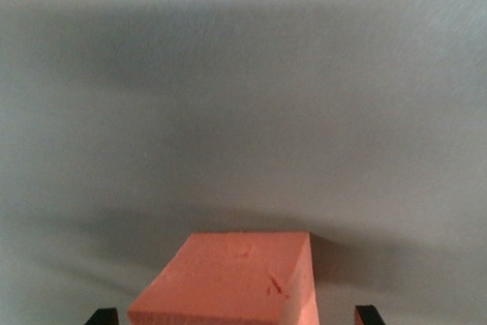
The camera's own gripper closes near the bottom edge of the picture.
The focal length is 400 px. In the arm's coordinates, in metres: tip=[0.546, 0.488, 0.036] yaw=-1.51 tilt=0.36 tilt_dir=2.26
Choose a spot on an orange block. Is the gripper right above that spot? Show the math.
Orange block: pixel (232, 323)
Spot straight below the gripper: (237, 314)
Offset right in the picture: about 0.010 m
Offset up in the picture: about 0.022 m, after correcting for the viewing angle (in raw pixels, the point is below the landing spot)
Picture right, in the arm's axes = (cos(yaw), sin(yaw)) = (cos(-1.51), sin(-1.51)) = (0.061, -0.998)
Picture up, in the arm's axes = (-sin(yaw), cos(yaw)) = (0.998, 0.061)
Move = offset right * picture right + offset up * picture up = 0.010 * (0.061, -0.998) + 0.022 * (0.998, 0.061) = (0.023, -0.009) m
Target = tip + move = (0.546, 0.488) + (0.023, -0.009) = (0.569, 0.479) m
Distance to move = sqrt(0.023^2 + (-0.009)^2) = 0.025 m
Lined up (within 0.02 m)? 0.025 >= 0.02, so no
